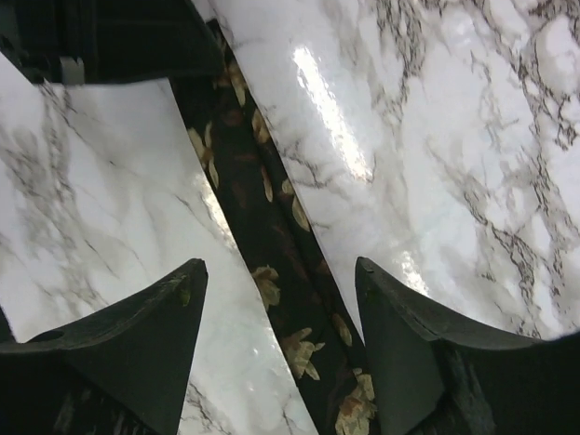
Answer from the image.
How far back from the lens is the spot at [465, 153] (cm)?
19.8

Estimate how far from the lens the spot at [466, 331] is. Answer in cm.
7.4

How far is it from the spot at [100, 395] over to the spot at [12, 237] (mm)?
222

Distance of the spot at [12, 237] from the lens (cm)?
23.7

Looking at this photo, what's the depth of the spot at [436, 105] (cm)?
19.9

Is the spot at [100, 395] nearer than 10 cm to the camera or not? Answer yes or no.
Yes.

